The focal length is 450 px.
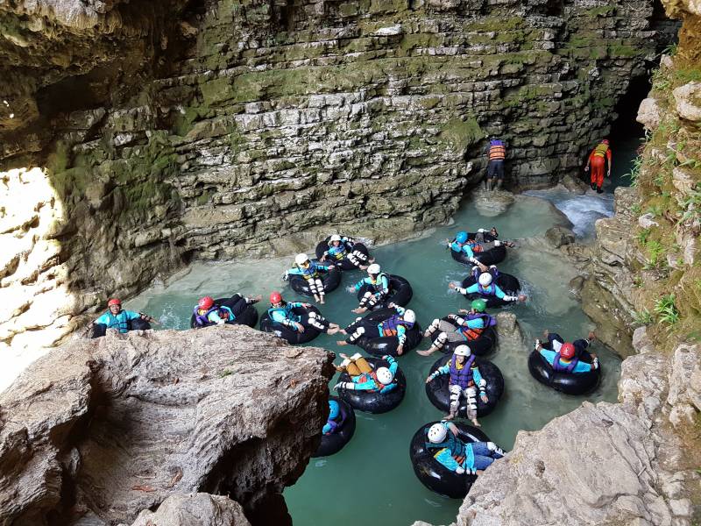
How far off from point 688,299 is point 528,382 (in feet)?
12.7

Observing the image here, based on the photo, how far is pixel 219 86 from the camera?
11.9m

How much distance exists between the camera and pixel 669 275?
5.63 m

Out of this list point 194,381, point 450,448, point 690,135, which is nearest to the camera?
point 194,381

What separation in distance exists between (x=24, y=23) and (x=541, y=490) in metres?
10.4

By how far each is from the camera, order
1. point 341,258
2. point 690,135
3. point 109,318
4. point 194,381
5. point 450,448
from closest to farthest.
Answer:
point 194,381, point 690,135, point 450,448, point 109,318, point 341,258

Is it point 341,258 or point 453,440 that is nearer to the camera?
point 453,440

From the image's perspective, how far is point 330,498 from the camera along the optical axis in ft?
22.2

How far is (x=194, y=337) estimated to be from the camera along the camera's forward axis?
3.87 metres

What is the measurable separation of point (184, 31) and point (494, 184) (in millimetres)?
9727

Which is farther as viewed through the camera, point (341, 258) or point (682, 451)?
point (341, 258)

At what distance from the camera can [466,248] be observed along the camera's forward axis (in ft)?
37.1

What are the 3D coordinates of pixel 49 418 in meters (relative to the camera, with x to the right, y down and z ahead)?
(-1.91, 0.99, 2.86)

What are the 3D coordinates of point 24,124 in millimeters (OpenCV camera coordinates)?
(-6698, -2850, 9250)

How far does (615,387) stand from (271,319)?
6577 millimetres

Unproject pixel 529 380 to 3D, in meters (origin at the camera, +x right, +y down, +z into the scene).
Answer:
(3.25, 2.14, 8.19)

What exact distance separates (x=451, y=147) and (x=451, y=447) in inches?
354

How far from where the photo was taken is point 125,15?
9469mm

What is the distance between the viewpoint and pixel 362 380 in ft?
25.5

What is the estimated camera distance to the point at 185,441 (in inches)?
134

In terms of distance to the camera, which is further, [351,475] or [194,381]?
[351,475]

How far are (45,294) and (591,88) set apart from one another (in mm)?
16426

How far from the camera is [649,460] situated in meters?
3.60
